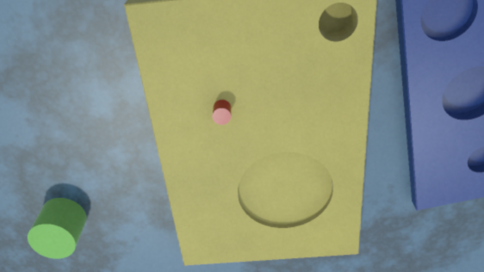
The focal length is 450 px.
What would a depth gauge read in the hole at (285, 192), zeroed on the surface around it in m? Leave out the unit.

0.003

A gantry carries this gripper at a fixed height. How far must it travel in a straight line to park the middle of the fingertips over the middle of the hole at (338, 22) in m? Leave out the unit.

0.054

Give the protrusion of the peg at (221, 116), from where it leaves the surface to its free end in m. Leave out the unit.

0.008

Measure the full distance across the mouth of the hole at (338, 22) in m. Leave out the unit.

0.015

